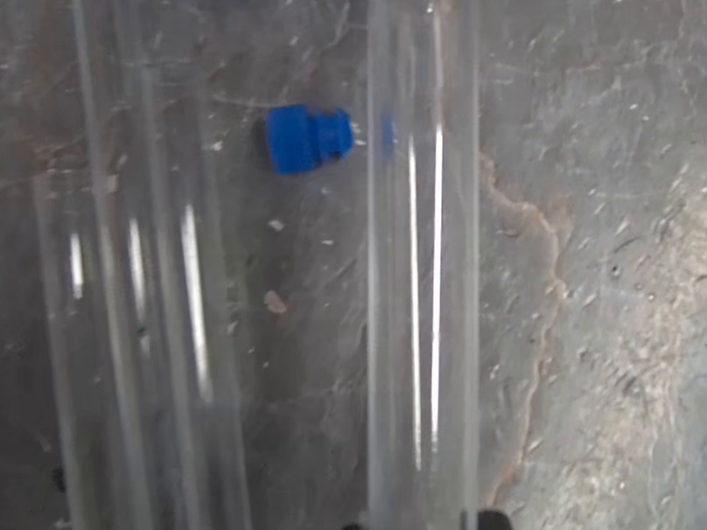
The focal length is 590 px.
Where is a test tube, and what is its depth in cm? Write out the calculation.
Location: (78, 278)
Edge pixels: (64, 475), (127, 468)
Size in the image = √((127 − 64)² + (475 − 468)²) = 63 px
Actual size ≈ 1.7 cm
Depth = focal length × actual size / size in the image = 590 × 1.7 / 63 = 15.9 cm
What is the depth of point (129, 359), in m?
0.153
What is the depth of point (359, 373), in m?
0.151
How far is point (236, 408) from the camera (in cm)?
15.2
